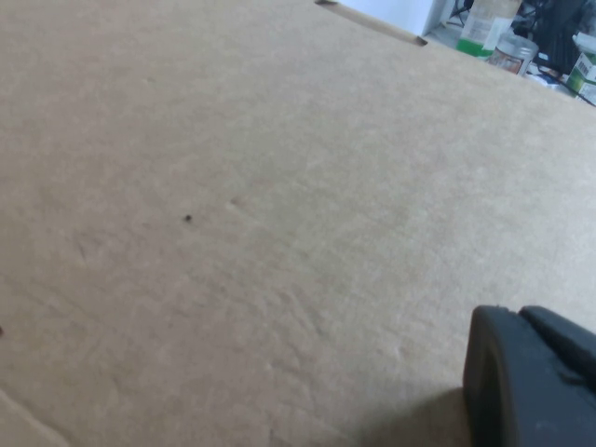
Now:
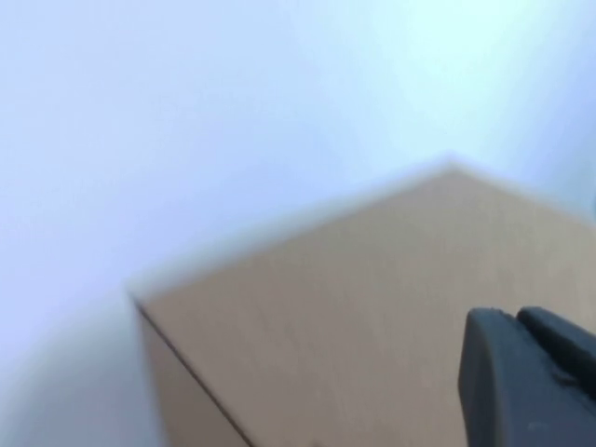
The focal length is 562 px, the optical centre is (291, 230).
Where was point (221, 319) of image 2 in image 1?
out of view
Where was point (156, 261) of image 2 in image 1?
out of view
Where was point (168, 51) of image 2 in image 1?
out of view
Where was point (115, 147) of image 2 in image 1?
out of view
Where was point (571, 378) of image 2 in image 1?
on the gripper
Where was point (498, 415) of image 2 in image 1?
on the gripper
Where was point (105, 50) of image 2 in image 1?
out of view
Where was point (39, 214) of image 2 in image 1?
out of view
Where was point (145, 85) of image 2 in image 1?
out of view
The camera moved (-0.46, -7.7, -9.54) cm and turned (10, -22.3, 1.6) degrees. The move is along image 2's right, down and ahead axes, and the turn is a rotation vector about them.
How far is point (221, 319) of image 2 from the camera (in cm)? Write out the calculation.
Match in image 1: out of view, so can't triangulate
Estimated depth ≈ 34.5 cm
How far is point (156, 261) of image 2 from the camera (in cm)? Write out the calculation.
Match in image 1: out of view, so can't triangulate
Estimated depth ≈ 38.1 cm
